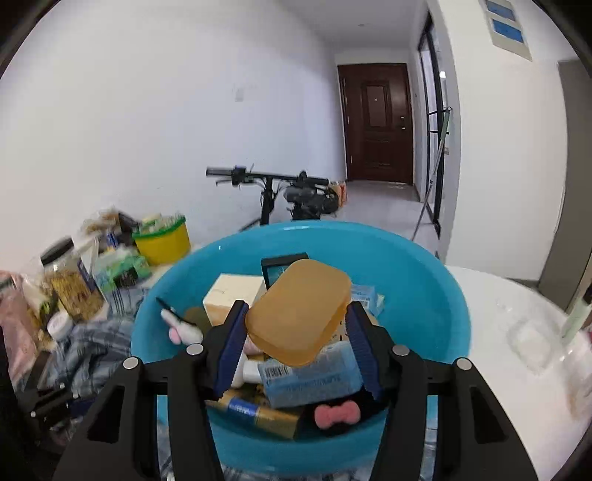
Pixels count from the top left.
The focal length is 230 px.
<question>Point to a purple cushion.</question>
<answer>The camera can't see the purple cushion from here.</answer>
<question>Which is more close to camera, the spot at pixel x=302, y=88 or the spot at pixel x=245, y=323?</question>
<answer>Of the spot at pixel x=302, y=88 and the spot at pixel x=245, y=323, nearest the camera position is the spot at pixel x=245, y=323.</answer>
<question>how far is the spot at pixel x=118, y=277 from the amber soap-shaped case at pixel x=298, y=313 in real life</question>
<answer>Going straight from the amber soap-shaped case at pixel x=298, y=313 to the spot at pixel x=118, y=277 covers 460 mm.</answer>
